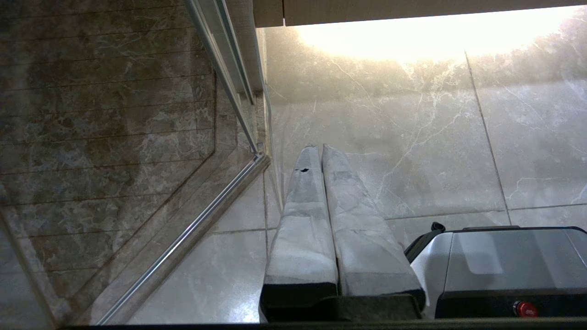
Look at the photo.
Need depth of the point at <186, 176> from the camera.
It's roughly 695 millimeters from the lens.
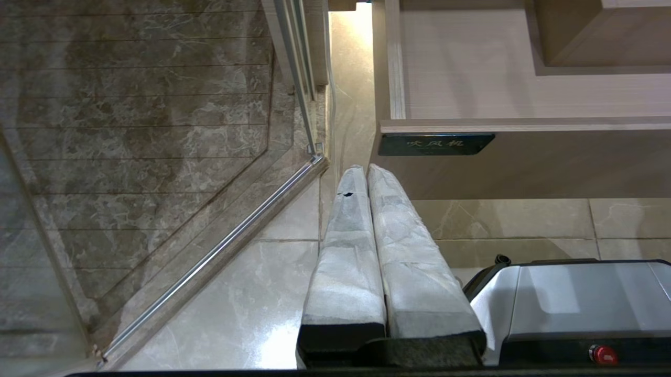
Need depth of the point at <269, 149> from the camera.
It's roughly 728 millimeters from the lens.
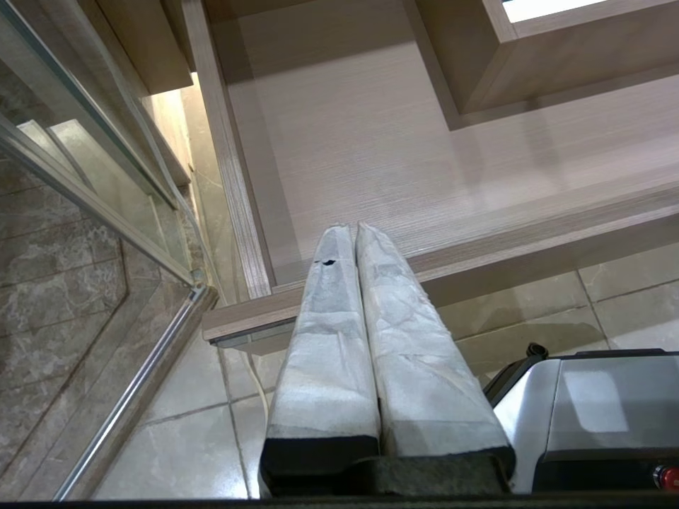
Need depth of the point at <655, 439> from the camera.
It's roughly 454 millimeters from the lens.
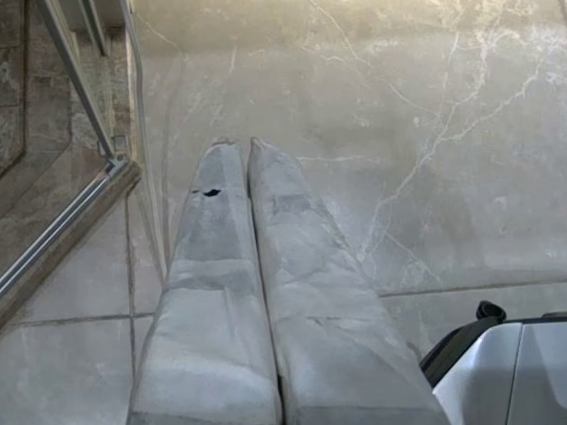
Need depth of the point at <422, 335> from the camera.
It's roughly 714 millimeters from the lens.
